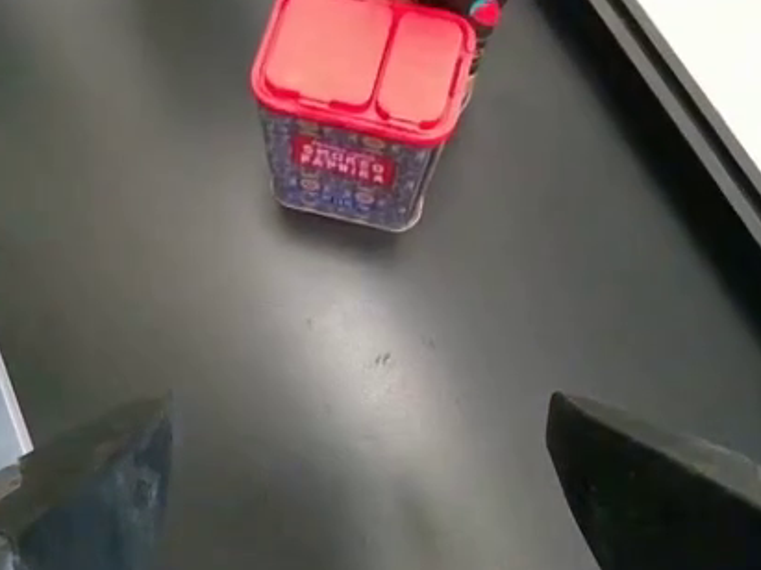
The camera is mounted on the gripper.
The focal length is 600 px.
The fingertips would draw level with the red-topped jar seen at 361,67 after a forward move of 10.5 centimetres.
